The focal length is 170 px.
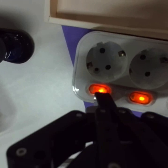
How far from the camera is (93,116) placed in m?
0.129

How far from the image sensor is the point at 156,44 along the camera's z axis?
166 mm

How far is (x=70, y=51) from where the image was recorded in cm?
20.8

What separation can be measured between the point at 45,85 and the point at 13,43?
6.6 centimetres

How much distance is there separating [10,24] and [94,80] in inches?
4.86

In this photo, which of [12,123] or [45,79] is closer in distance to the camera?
[45,79]

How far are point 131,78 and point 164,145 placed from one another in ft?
0.322

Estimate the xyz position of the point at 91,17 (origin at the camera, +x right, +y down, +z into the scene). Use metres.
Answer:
(0.009, -0.073, 0.189)

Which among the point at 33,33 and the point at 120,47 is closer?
the point at 120,47

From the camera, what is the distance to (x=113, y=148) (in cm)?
8.2

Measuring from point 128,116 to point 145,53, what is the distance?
0.276 ft

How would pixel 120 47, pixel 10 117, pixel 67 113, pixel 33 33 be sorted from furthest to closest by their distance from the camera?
pixel 10 117, pixel 33 33, pixel 120 47, pixel 67 113

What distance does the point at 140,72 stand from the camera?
0.611ft

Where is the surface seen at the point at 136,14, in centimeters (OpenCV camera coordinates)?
(5.6, -7.4, 18.7)

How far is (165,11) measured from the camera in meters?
0.184

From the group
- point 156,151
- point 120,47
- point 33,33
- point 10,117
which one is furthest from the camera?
point 10,117

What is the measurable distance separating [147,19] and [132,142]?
0.461 ft

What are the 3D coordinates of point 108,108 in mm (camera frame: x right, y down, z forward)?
(20, 20, 137)

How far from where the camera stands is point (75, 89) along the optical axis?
185 mm

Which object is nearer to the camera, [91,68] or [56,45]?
[91,68]

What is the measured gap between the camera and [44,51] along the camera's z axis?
0.211m

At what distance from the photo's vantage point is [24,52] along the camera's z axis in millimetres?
203

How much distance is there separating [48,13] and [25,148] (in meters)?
0.134
